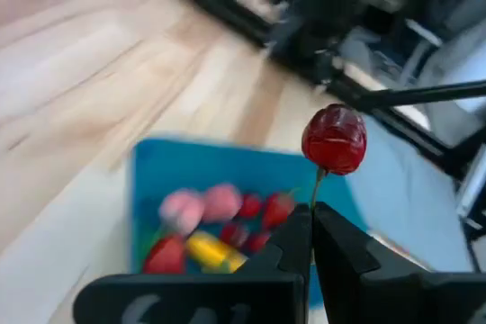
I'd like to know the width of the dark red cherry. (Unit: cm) About 2.3 cm, judging by the image.
